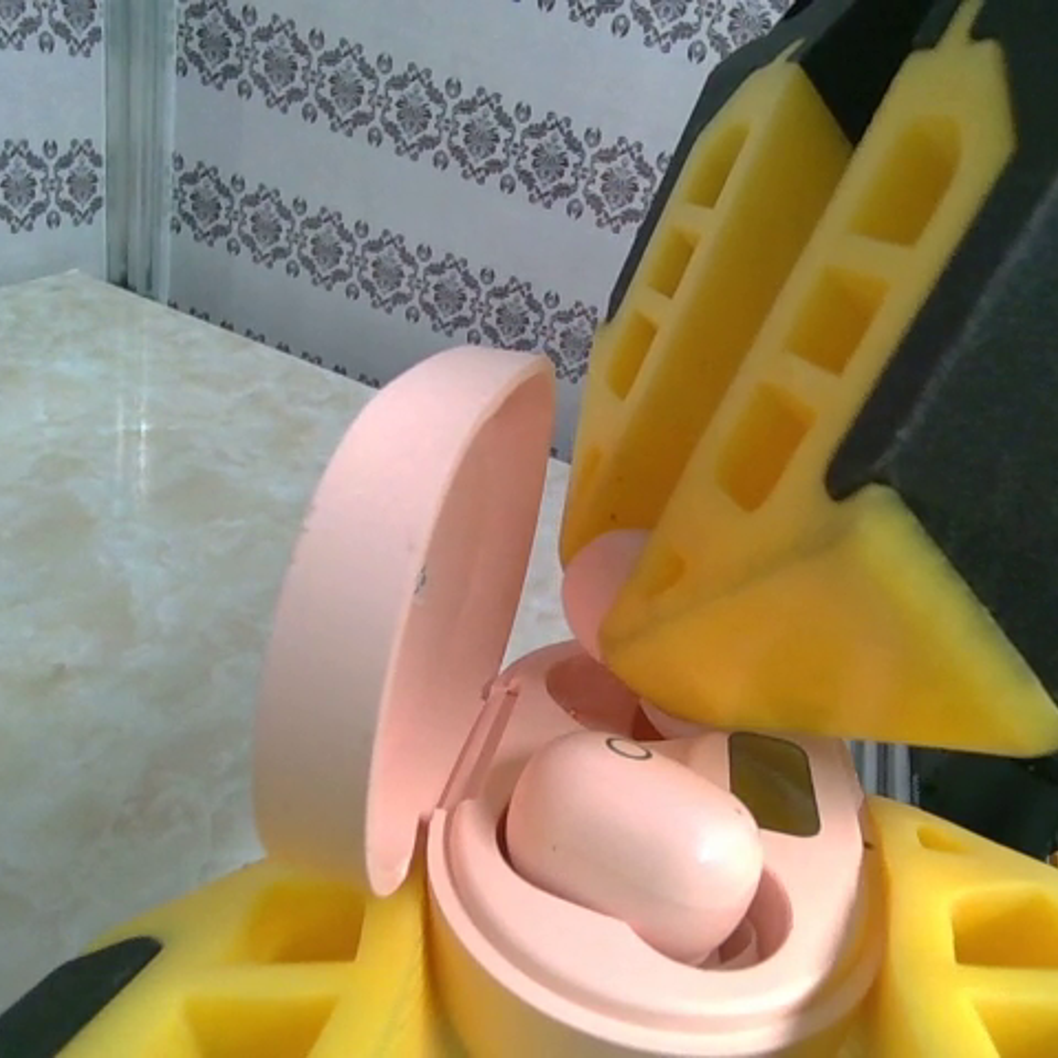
(1) Find the distance between the smooth pink oval plastic case and the camera.
Options: 3.6 centimetres | 1.8 centimetres | 7.5 centimetres | 0.8 centimetres
Solution: 7.5 centimetres
(2) I'd like to know the width of the seated pink earbud at (613, 827). Report lengths in centimetres.
Solution: 1.3 centimetres
(3) Give an estimate of the distance between the seated pink earbud at (613, 827) and the smooth pink oval plastic case at (413, 748).
Options: 3.4 centimetres | 2.0 centimetres
Solution: 2.0 centimetres
(4) I'm curious how long the seated pink earbud at (613, 827) is.
Options: 0.6 centimetres | 0.3 centimetres | 1.1 centimetres | 2.1 centimetres
Solution: 2.1 centimetres
